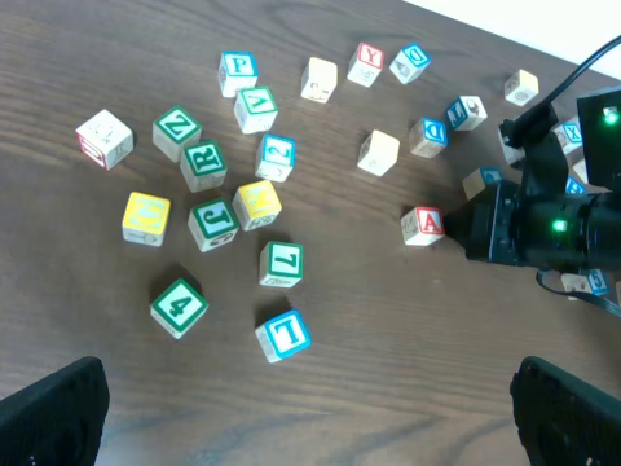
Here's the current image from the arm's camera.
Operator: How much more must the gripper move forward for its fingers to be level with the block near (104,135)? I need it in centimeters.
Robot: 26.3
Operator: Horizontally speaking, is the block near (104,135) right of the tool tip?
Robot: nope
